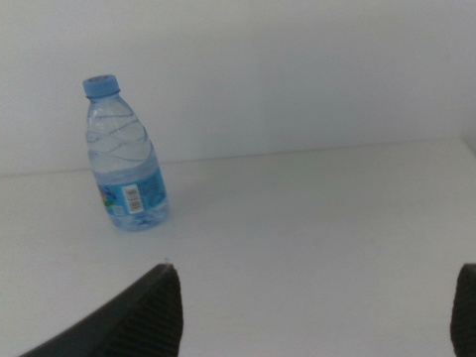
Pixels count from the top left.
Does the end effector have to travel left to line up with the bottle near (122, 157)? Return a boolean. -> True
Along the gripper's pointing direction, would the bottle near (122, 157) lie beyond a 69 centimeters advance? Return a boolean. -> False
